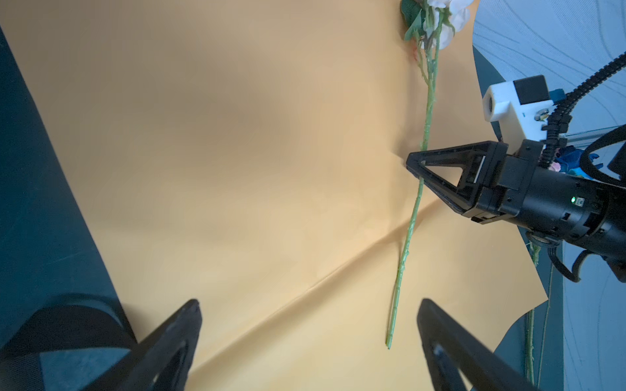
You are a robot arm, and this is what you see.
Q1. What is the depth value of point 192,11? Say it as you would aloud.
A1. Seventeen centimetres.

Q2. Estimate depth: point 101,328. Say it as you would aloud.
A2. Fourteen centimetres.

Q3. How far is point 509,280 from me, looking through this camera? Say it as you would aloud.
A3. Forty-one centimetres.

